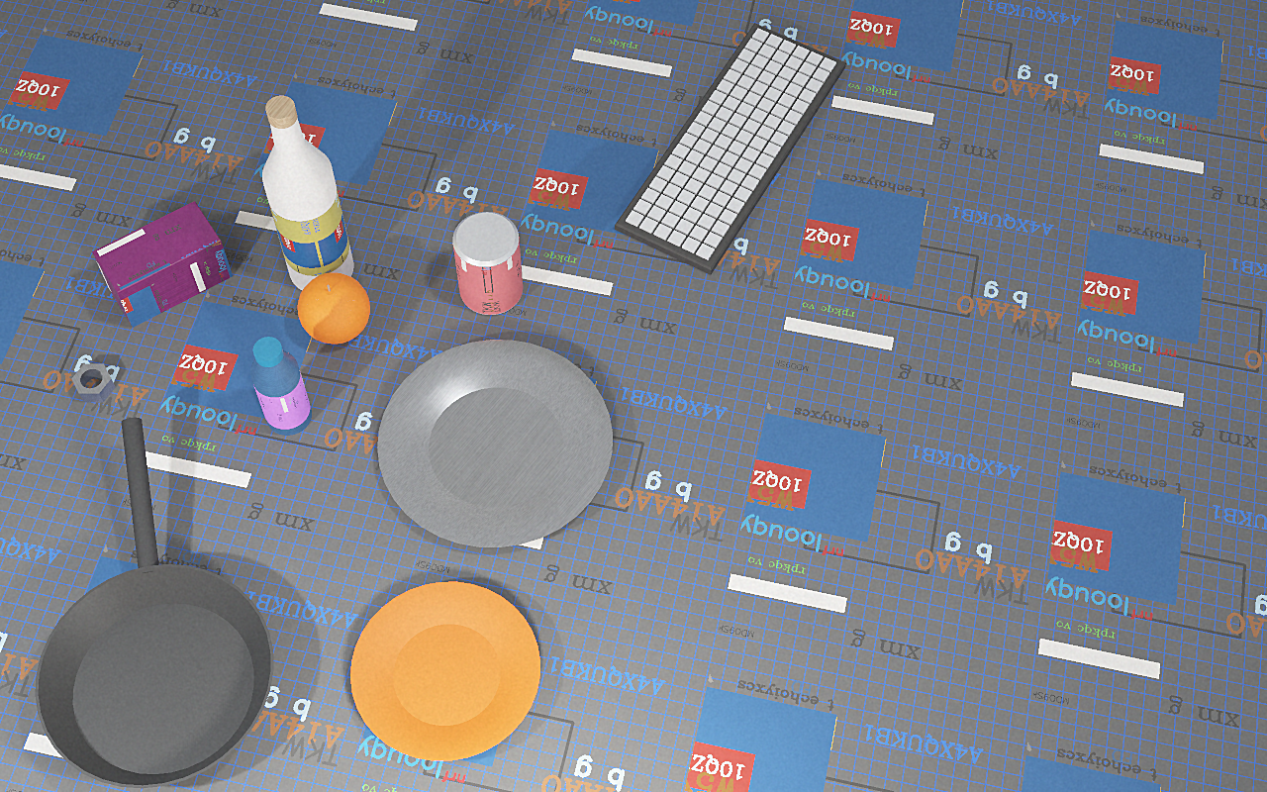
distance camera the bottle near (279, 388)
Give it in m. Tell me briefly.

About 1.94 metres.

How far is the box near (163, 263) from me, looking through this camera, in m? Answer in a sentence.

The box near (163, 263) sits about 2.05 metres away.

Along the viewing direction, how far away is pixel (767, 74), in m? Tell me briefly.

Looks like 2.26 metres.

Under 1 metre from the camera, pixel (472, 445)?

No.

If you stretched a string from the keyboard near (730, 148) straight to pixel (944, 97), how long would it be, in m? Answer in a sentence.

I'd say 0.29 metres.

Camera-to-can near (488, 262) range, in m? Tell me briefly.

Estimated at 2.01 metres.

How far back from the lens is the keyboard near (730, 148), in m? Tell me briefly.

Depth: 2.21 metres.

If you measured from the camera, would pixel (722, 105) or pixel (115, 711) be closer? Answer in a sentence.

Pixel (115, 711) is closest.

